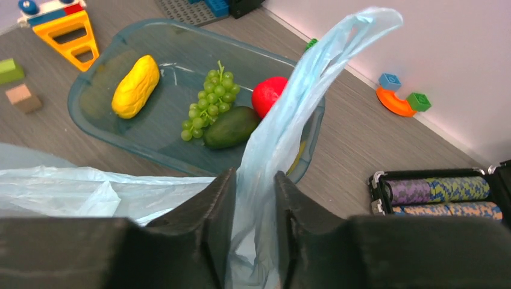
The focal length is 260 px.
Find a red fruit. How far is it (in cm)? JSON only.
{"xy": [269, 90], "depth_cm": 42.9}
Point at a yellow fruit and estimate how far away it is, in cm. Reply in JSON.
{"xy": [135, 87], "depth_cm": 43.6}
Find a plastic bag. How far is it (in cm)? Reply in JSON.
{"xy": [272, 147], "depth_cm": 14.3}
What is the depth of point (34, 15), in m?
0.479
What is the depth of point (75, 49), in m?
0.484
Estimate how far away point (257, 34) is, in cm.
58.8
